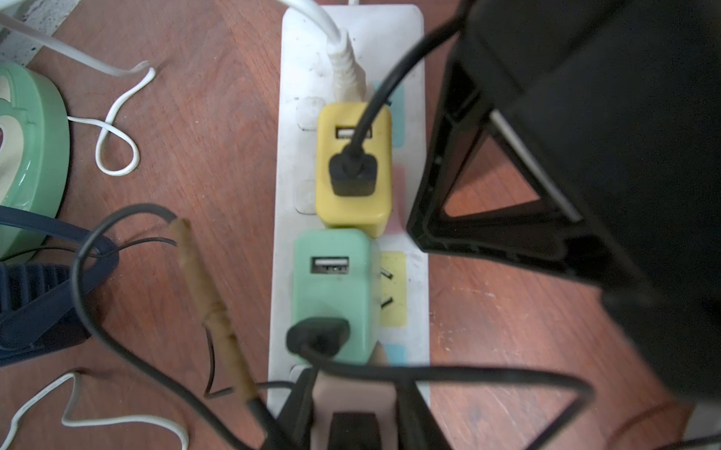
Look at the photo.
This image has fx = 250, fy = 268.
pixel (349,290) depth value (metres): 0.086
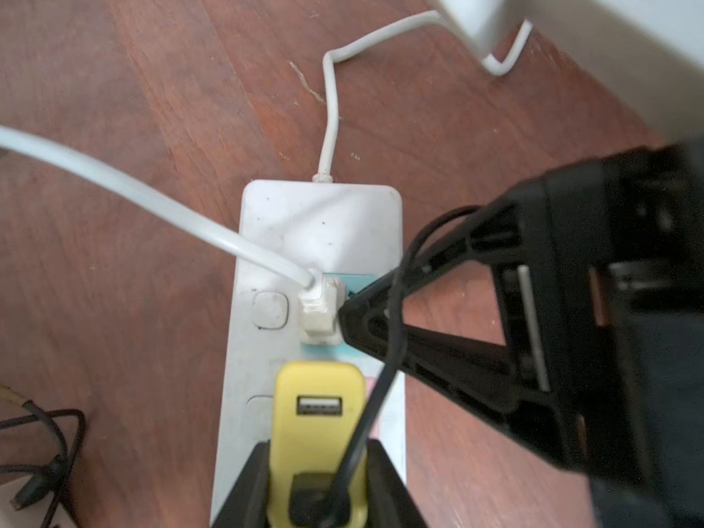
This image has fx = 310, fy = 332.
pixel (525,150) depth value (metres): 0.196
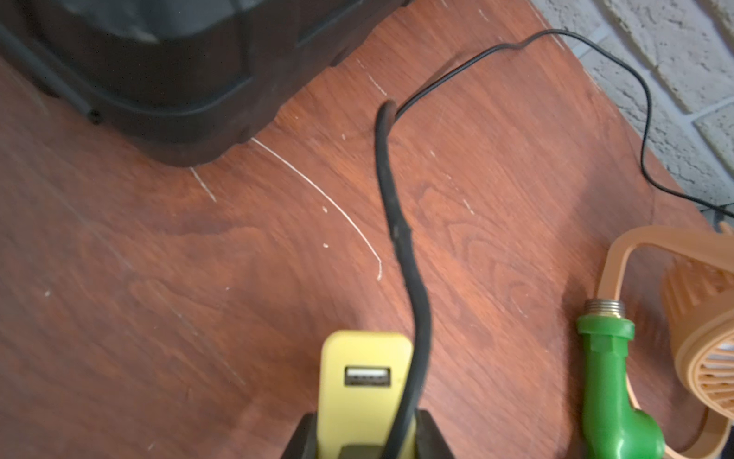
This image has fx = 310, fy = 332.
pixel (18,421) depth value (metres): 0.093
